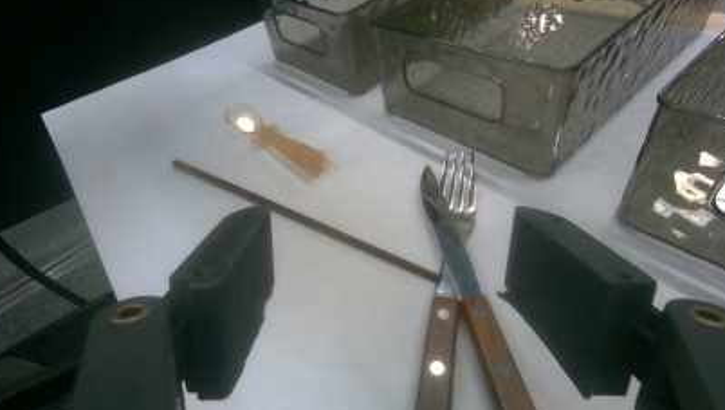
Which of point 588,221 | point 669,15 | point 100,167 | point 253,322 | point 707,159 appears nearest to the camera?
point 253,322

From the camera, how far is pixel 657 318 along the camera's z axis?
0.067 metres

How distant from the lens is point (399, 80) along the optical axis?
0.986 feet

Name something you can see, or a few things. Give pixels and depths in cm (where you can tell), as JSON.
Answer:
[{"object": "small clear spoon", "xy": [269, 139]}, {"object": "fork", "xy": [455, 214], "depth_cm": 24.3}, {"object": "knife", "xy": [464, 286], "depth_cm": 20.0}]

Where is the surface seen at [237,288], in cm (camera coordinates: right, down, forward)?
(-2.4, 1.6, 7.4)

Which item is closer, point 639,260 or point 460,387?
point 460,387

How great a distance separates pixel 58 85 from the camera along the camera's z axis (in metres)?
1.027

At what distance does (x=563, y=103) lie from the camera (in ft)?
0.707

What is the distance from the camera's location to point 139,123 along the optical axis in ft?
1.292

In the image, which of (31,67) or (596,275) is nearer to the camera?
(596,275)

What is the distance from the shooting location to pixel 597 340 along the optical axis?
0.233 ft

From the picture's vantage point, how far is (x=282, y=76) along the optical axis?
16.48 inches

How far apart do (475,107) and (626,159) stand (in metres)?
0.102

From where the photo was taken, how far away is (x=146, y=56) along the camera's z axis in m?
1.074

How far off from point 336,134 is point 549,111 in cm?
16.6

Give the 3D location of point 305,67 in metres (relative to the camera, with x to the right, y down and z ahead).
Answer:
(-0.059, -0.142, 0.404)

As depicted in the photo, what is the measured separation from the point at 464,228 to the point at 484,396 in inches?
3.72

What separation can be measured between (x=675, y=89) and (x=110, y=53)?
123.3cm
